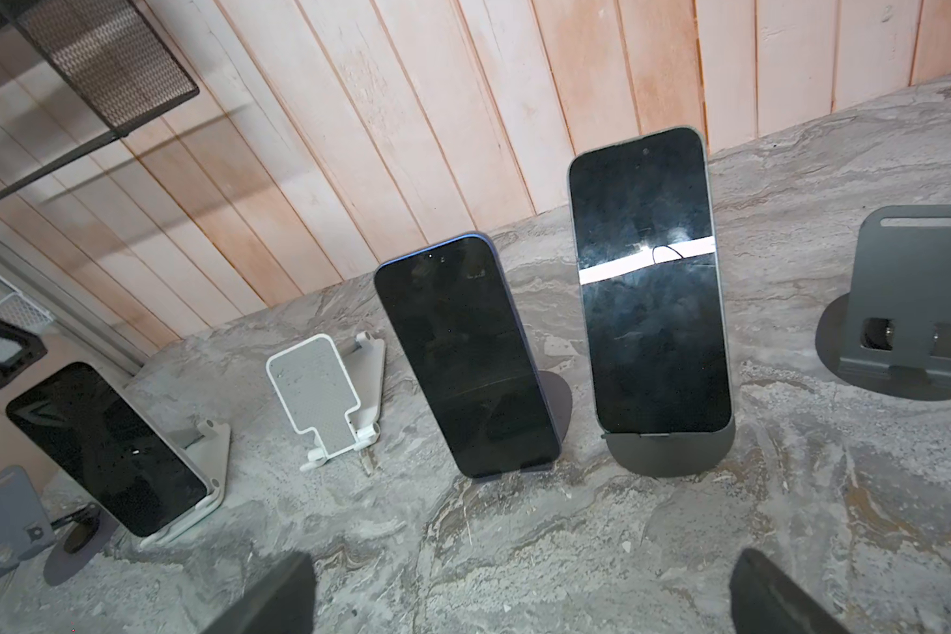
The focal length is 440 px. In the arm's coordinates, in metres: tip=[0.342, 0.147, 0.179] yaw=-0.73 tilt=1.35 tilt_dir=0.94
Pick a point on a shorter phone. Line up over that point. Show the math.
Shorter phone: at (468, 361)
Going straight down, the gripper lands: below the picture
Error right in the picture ≈ -0.059 m
Error up in the picture ≈ 0.143 m
Picture right, in the arm's axes = (cos(yaw), sin(yaw)) = (cos(-0.73), sin(-0.73)) = (0.745, -0.667)
Picture up, in the arm's axes = (-sin(yaw), cos(yaw)) = (0.667, 0.745)
Move = error right × picture right + error up × picture up = -0.059 × (0.745, -0.667) + 0.143 × (0.667, 0.745) = (0.051, 0.146) m
Target = tip + move = (0.342, 0.147) + (0.051, 0.146) = (0.393, 0.293) m
Distance to move = √(0.051² + 0.146²) = 0.155 m
Lined up before the move (within 0.02 m)? 0.155 ≥ 0.02, so no
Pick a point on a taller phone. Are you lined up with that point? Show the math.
Taller phone: at (653, 281)
Going straight down, the gripper lands: below the picture
Error right in the picture ≈ 0.053 m
Error up in the picture ≈ 0.148 m
Picture right, in the arm's axes = (cos(yaw), sin(yaw)) = (cos(-0.73), sin(-0.73)) = (0.745, -0.667)
Picture up, in the arm's axes = (-sin(yaw), cos(yaw)) = (0.667, 0.745)
Move = error right × picture right + error up × picture up = 0.053 × (0.745, -0.667) + 0.148 × (0.667, 0.745) = (0.138, 0.075) m
Target = tip + move = (0.342, 0.147) + (0.138, 0.075) = (0.480, 0.222) m
Distance to move = √(0.138² + 0.075²) = 0.157 m
Lined up (within 0.02 m)? 0.157 ≥ 0.02, so no
